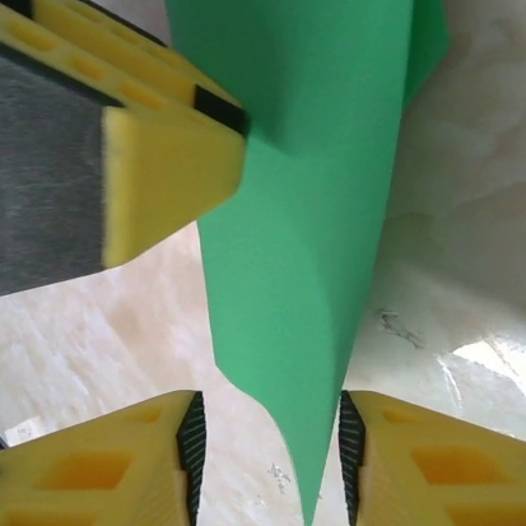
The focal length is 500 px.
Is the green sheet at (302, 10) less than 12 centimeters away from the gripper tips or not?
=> Yes.
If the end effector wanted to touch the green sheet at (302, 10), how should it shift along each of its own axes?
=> 0.8 centimeters to the right, then 6.6 centimeters up, then 6.7 centimeters forward.
